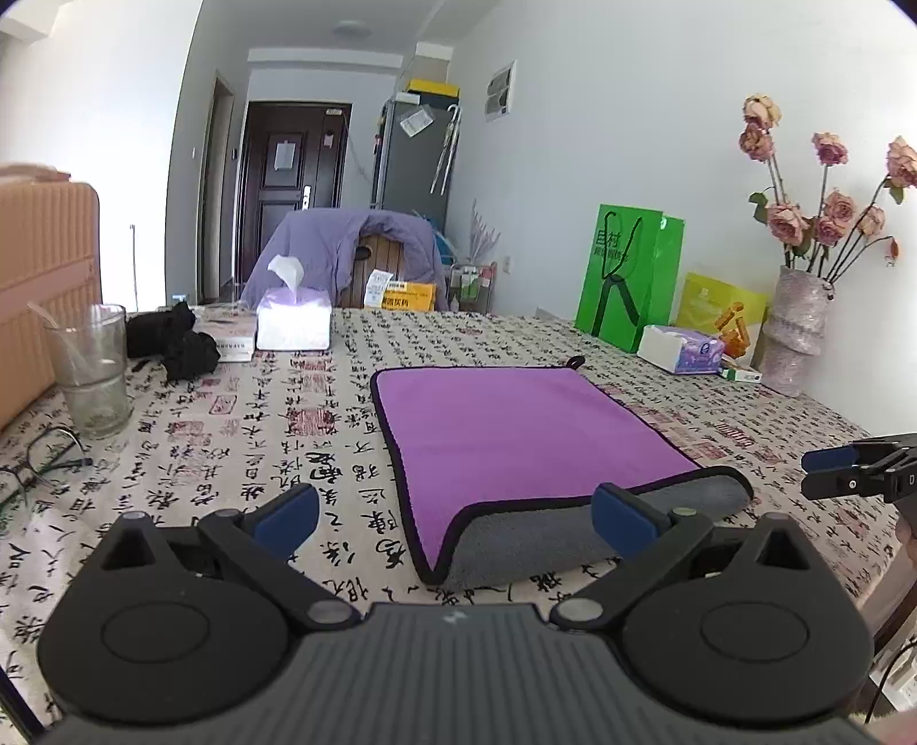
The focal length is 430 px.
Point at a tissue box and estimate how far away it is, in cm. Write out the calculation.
Pixel: (291, 324)
Endpoints: (294, 297), (294, 351)
Size in pixels = 351 - 297 = 54 px
True size ~ 6.9 cm
Distance from the camera = focal length * true size / size in pixels = 430 * 6.9 / 54 = 54.9 cm
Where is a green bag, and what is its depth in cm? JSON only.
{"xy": [629, 288], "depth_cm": 73.3}
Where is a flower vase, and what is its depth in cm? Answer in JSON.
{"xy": [794, 327], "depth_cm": 59.8}
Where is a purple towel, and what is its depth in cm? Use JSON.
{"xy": [479, 440], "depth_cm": 37.8}
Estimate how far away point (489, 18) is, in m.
2.199
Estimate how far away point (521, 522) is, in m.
0.241
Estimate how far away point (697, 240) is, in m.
0.955
